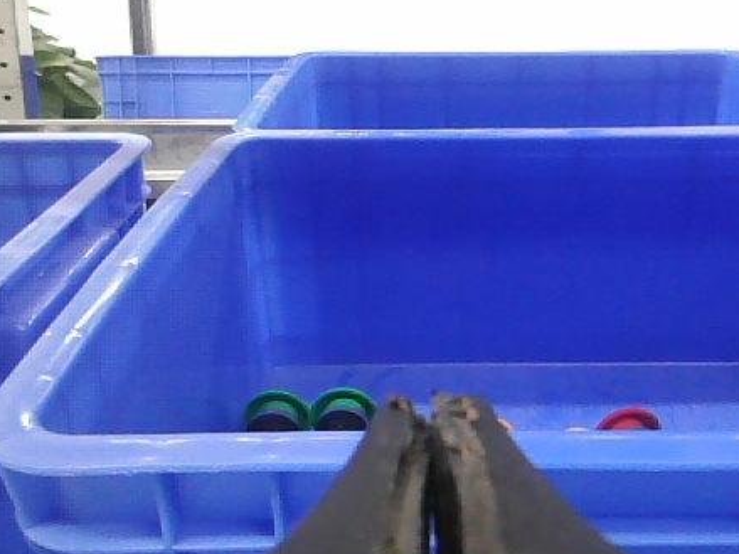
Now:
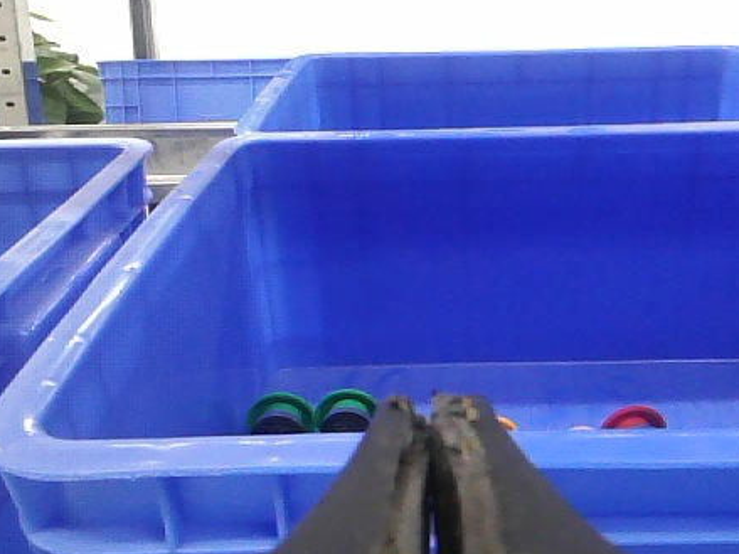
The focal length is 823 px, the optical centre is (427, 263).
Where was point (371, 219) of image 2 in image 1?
[369, 218]
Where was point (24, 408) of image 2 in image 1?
[21, 402]
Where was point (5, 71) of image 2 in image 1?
[3, 64]
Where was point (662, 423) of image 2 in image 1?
[657, 425]
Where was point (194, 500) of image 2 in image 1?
[191, 497]
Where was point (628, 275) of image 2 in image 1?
[625, 277]
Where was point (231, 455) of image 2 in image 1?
[229, 452]
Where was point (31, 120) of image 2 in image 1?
[28, 114]
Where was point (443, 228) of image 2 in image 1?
[441, 228]
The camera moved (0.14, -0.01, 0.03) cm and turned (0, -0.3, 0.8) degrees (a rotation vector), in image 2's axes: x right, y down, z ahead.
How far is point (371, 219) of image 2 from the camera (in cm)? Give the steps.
Same point in image 1: (369, 218)
Lens distortion: small
Without the rotation = (369, 218) rotated by (0, 0.3, -0.8) degrees = (373, 219)
Disparity in x = 373 - 371 = 2 px, too small to triangulate
Estimated depth ~ 51.1 cm
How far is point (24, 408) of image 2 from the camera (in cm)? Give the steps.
Same point in image 1: (21, 402)
Lens distortion: small
Without the rotation = (21, 402) rotated by (0, 0.3, -0.8) degrees = (28, 407)
Disparity in x = 28 - 24 = 4 px, too small to triangulate
Estimated depth ~ 23.0 cm
